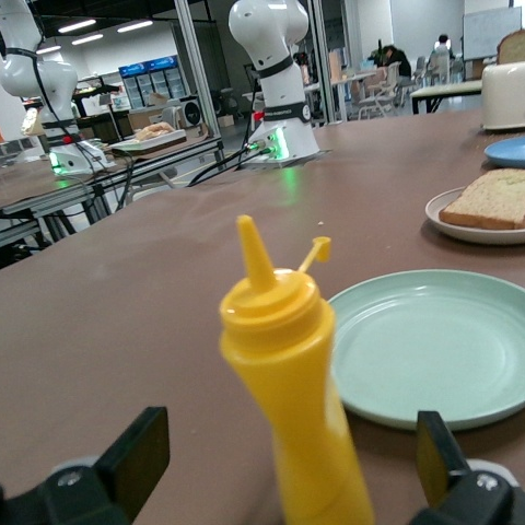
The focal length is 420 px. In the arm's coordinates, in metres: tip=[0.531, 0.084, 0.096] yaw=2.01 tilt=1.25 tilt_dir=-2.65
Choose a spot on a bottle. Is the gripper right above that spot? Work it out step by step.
Bottle: pixel (276, 341)
Going straight down, the gripper lands at: (296, 418)
Offset right in the image ≈ 0.000 m
Offset up in the image ≈ 0.001 m
Image right, in the arm's axes = (cos(yaw), sin(yaw)) = (cos(2.01), sin(2.01)) = (-0.425, 0.905)
Image up, in the arm's axes = (-sin(yaw), cos(yaw)) = (-0.905, -0.425)
Move = offset right × image right + offset up × image up = 0.000 × (-0.425, 0.905) + 0.001 × (-0.905, -0.425) = (-0.001, 0.000) m
Goal = tip + move = (0.531, 0.084) + (-0.001, 0.000) = (0.530, 0.084) m
Length of the move = √((-0.001)² + 0.000²) = 0.001 m
Lined up (within 0.02 m)? 0.001 < 0.02, so yes
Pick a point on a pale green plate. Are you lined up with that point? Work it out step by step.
Pale green plate: pixel (464, 345)
Going straight down, the gripper lands at: (296, 418)
Offset right in the image ≈ 0.111 m
Offset up in the image ≈ 0.157 m
Image right, in the arm's axes = (cos(yaw), sin(yaw)) = (cos(2.01), sin(2.01)) = (-0.425, 0.905)
Image up, in the arm's axes = (-sin(yaw), cos(yaw)) = (-0.905, -0.425)
Move = offset right × image right + offset up × image up = 0.111 × (-0.425, 0.905) + 0.157 × (-0.905, -0.425) = (-0.189, 0.034) m
Goal = tip + move = (0.531, 0.084) + (-0.189, 0.034) = (0.342, 0.118) m
Length of the move = √((-0.189)² + 0.034²) = 0.192 m
Lined up (within 0.02 m)? 0.192 ≥ 0.02, so no
